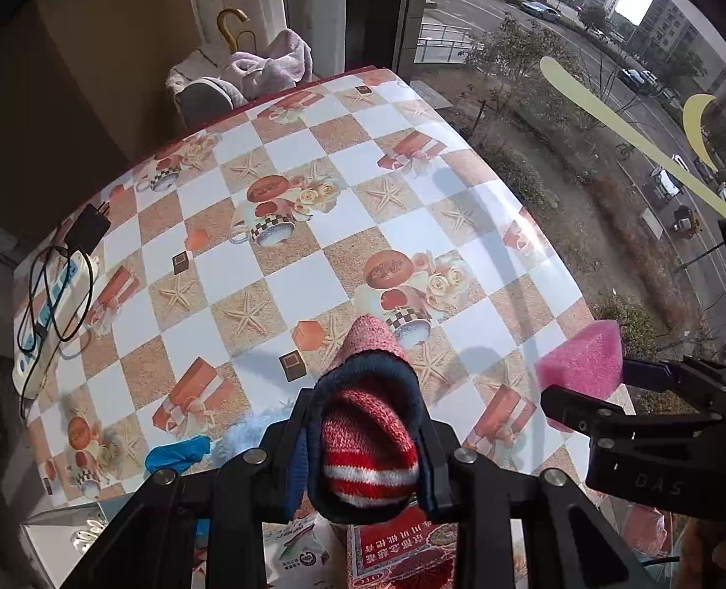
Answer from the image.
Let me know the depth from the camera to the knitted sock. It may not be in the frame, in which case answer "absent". Approx. 86 millimetres
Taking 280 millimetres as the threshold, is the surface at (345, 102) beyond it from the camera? Yes
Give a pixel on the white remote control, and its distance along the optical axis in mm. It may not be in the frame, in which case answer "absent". absent
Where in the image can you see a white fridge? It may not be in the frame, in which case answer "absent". absent
